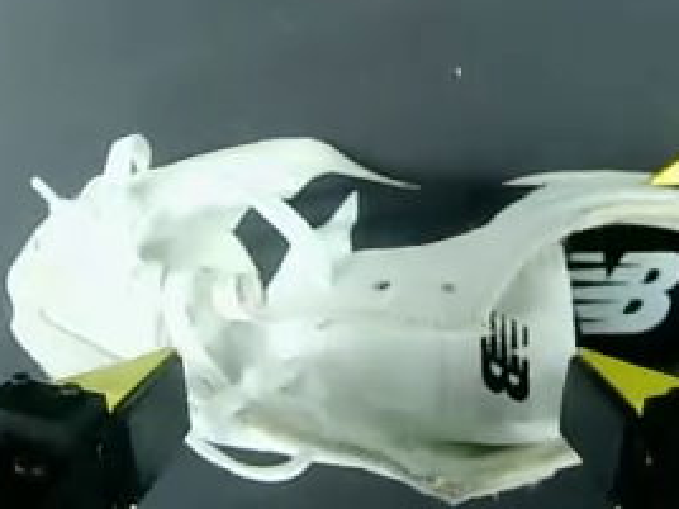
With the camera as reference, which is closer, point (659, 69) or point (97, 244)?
point (97, 244)

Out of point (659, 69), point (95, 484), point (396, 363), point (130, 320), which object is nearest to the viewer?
point (95, 484)

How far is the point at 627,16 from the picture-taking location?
0.19 metres

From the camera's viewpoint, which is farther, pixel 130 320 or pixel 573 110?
pixel 573 110

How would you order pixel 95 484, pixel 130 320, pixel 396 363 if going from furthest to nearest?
pixel 130 320 → pixel 396 363 → pixel 95 484

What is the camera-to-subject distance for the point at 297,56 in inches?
8.38

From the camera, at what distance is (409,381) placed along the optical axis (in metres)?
0.13

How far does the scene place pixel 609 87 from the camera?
19.5 centimetres

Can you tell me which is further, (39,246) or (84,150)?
(84,150)

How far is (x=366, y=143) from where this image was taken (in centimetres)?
21.3

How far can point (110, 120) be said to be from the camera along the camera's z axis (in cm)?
22.9

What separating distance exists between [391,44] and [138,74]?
0.12m

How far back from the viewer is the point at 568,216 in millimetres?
124

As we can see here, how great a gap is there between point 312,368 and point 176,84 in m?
0.15

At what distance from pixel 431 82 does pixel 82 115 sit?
0.17 metres

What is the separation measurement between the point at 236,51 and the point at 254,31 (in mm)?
12

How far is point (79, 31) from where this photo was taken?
22.7 cm

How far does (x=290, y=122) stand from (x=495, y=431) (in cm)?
14.7

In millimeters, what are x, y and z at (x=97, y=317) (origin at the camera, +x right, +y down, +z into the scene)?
(-81, 24, 167)

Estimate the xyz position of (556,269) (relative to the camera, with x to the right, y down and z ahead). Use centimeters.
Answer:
(5.1, 0.5, 11.9)

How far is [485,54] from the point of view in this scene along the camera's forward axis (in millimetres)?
201

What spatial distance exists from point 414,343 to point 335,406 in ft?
0.09

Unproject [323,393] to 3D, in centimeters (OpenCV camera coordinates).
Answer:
(-0.5, 3.6, 13.5)
